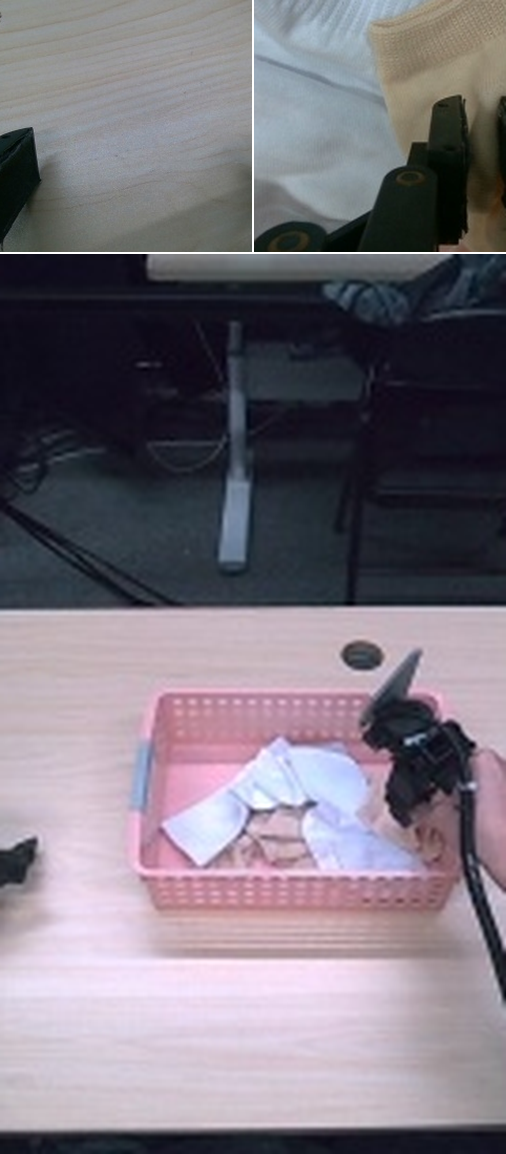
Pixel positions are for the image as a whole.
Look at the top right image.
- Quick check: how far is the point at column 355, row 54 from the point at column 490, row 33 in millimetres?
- 43 millimeters
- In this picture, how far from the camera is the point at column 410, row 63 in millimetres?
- 109 millimeters
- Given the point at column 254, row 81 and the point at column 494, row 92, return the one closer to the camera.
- the point at column 494, row 92
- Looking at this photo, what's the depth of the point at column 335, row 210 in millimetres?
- 137 millimeters
